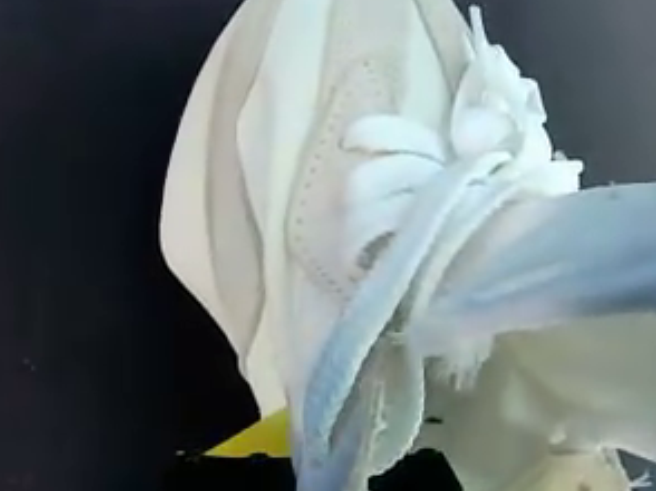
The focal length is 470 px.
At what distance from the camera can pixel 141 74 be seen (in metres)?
0.184

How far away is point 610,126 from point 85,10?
326 mm

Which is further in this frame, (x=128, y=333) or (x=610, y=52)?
(x=610, y=52)

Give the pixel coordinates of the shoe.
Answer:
(340, 172)

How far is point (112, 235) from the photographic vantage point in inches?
6.99

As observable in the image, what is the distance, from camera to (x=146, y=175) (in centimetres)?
18.3

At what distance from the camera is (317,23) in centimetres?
11.6

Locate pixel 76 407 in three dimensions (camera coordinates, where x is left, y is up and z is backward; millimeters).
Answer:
(103, -69, -169)

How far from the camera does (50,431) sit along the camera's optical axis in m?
0.164

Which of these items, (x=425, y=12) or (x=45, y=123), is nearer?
(x=425, y=12)

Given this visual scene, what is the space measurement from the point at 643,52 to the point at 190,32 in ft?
1.163

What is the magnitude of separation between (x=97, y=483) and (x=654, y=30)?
0.519 metres

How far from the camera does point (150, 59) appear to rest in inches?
7.27

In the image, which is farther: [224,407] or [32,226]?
[224,407]

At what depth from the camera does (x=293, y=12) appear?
0.383 ft

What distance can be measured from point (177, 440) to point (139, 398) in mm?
24

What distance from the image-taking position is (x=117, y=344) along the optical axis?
0.176 metres

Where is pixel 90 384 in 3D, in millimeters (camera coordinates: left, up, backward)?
(97, -58, -171)
